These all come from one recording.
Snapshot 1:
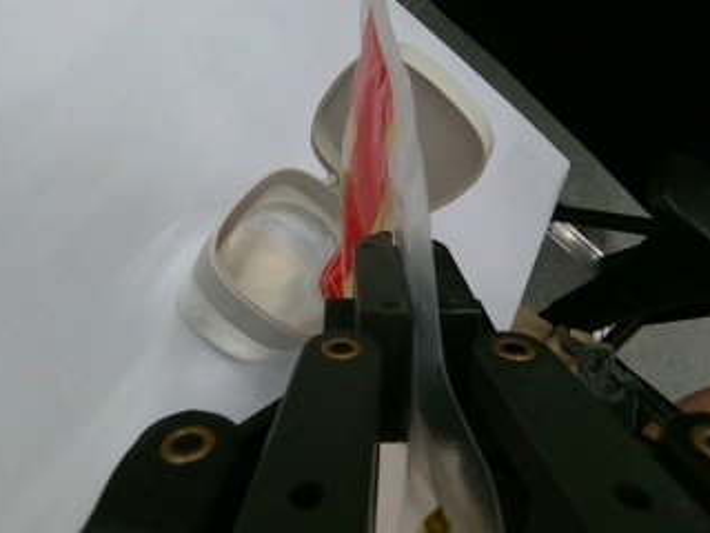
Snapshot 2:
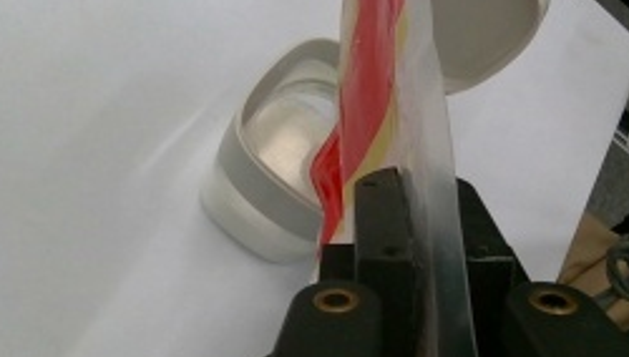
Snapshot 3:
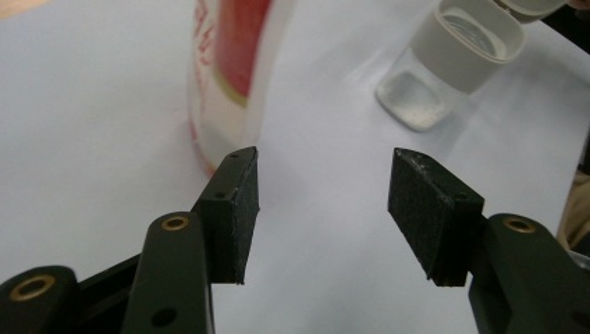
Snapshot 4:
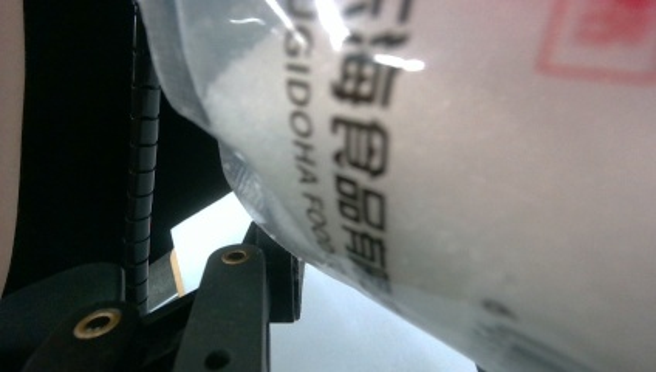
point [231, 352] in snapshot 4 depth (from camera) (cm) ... 5.6
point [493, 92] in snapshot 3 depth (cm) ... 36.6
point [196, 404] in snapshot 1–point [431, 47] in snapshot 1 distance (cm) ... 37.6
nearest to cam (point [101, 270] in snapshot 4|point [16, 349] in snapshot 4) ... point [16, 349] in snapshot 4
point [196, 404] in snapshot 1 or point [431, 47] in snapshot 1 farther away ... point [431, 47] in snapshot 1
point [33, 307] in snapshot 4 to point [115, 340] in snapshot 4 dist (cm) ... 19.4
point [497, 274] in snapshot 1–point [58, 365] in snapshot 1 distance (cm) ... 32.8
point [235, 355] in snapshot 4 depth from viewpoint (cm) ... 5.6
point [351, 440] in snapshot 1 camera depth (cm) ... 5.8
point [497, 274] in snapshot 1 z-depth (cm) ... 41.6
